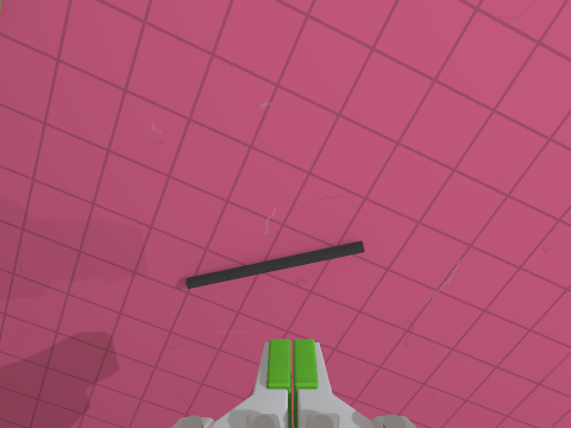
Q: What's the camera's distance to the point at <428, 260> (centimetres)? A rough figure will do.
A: 18 cm
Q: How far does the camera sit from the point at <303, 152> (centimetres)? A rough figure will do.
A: 16 cm
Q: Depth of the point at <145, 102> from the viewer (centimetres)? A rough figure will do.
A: 15 cm
